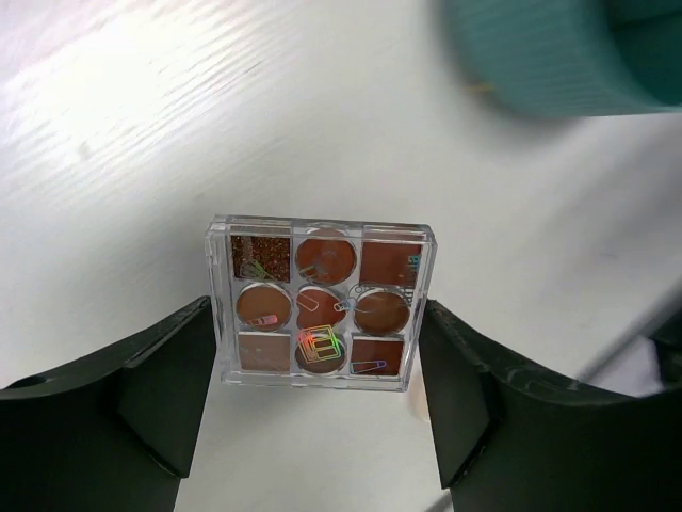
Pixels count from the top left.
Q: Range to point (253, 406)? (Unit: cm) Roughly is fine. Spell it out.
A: Twenty-six centimetres.
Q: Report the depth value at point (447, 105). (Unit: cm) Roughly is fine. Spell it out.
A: Twenty-five centimetres.
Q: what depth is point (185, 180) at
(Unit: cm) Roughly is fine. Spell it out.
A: Twenty-one centimetres.
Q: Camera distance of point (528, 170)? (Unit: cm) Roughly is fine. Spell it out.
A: Twenty-eight centimetres.
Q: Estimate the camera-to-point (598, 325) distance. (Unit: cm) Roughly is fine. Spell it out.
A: Thirty-five centimetres.
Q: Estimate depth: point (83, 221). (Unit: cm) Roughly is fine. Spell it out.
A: Twenty centimetres.
